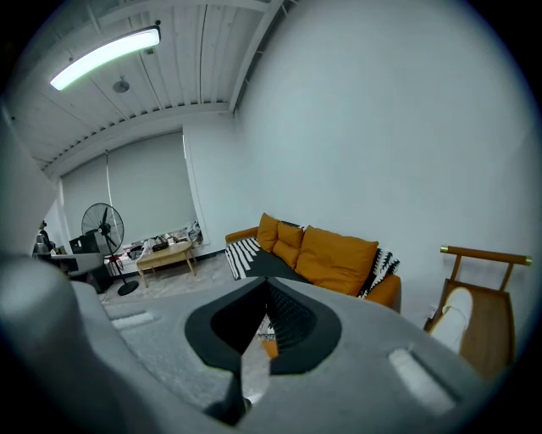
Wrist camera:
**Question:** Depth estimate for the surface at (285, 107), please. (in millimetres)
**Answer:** 929 mm.

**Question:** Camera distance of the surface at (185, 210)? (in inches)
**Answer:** 81.9 in.

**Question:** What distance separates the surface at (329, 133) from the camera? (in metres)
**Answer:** 0.659 m.

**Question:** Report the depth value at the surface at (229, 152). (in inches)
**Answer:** 83.4 in.

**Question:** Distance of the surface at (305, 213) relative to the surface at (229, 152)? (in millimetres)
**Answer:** 1836 mm.

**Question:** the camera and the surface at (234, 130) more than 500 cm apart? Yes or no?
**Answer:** No.

